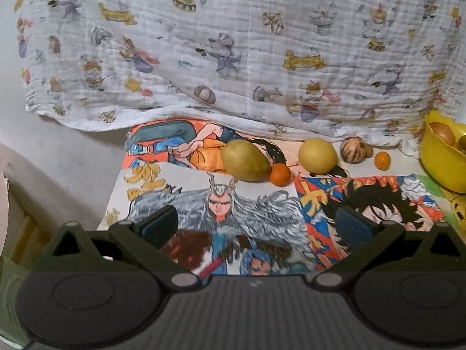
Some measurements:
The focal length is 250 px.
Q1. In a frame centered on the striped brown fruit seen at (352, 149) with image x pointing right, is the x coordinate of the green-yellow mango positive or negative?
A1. negative

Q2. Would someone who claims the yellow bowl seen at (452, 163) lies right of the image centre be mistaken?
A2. no

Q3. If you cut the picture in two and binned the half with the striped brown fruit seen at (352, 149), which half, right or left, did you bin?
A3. right

